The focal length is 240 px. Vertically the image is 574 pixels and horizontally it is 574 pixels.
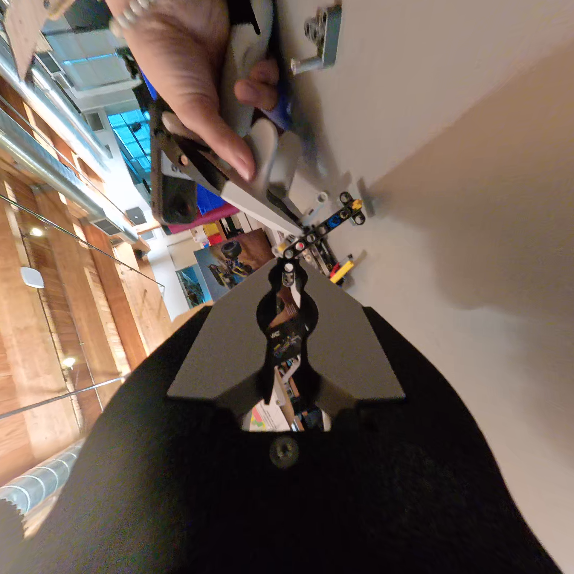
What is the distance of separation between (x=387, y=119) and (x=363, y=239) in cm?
7.3

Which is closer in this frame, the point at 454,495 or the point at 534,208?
the point at 454,495

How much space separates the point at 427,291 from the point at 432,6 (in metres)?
0.11

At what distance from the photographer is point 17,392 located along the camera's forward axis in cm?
270.7

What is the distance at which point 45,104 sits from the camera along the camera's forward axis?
425.7 centimetres

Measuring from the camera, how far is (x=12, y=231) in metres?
3.04

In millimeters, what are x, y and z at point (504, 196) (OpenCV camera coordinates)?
(75, -31, 83)

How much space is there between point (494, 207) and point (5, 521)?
1.57m

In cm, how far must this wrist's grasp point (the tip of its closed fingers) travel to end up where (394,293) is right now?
7.6

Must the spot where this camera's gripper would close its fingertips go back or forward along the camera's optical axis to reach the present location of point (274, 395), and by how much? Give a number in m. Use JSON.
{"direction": "forward", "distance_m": 0.365}

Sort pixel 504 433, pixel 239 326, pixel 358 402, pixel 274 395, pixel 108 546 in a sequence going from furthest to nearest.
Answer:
pixel 274 395 > pixel 504 433 > pixel 239 326 > pixel 358 402 > pixel 108 546

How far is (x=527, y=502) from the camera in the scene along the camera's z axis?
125 millimetres

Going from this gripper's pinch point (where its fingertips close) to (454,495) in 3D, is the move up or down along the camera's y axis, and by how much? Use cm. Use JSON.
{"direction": "down", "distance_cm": 5.3}

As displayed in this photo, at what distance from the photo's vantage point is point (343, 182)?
168 millimetres

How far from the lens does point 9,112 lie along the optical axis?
369.4 centimetres

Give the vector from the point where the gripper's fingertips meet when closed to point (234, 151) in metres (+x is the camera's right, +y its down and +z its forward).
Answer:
(-0.036, -0.078, 0.012)

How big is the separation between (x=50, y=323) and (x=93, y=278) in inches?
67.50

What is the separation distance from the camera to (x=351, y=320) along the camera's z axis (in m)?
0.09

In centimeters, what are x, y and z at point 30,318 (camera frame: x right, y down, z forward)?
(-307.1, 37.7, 288.1)

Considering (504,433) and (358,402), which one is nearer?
(358,402)

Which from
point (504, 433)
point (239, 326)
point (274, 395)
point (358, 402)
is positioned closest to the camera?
point (358, 402)

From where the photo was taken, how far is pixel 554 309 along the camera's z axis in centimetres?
8.2

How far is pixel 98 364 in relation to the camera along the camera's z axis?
12.969 ft

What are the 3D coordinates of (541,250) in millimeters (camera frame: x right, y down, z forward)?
(84, -12, 79)

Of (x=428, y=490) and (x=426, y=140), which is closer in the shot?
(x=428, y=490)

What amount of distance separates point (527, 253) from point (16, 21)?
4.787ft
